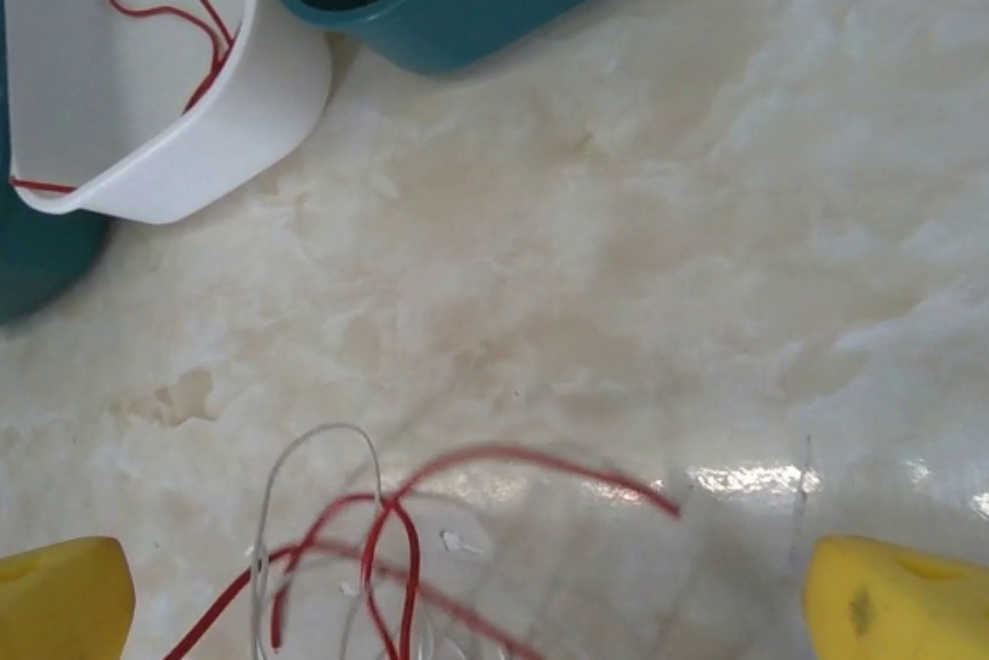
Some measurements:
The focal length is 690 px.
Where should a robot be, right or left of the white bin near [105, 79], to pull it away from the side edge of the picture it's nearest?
right
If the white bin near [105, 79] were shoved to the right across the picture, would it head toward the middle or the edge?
the middle
